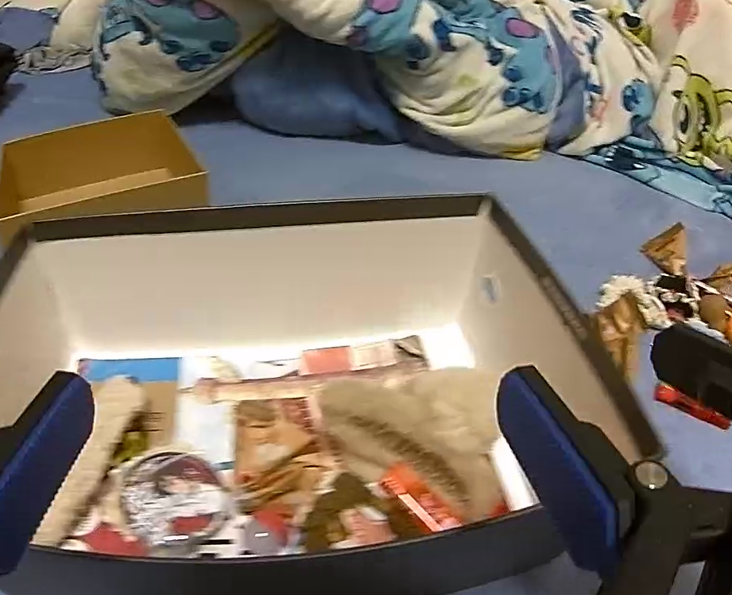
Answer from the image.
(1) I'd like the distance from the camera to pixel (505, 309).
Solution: About 0.307 m
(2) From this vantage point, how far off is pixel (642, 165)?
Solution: About 0.631 m
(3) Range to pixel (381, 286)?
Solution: About 0.337 m
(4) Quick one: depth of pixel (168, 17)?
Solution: About 0.476 m
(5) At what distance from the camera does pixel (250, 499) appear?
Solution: About 0.243 m
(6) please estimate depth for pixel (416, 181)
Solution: About 0.561 m
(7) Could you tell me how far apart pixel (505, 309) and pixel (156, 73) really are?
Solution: About 0.523 m
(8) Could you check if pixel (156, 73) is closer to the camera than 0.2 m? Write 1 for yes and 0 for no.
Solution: 0
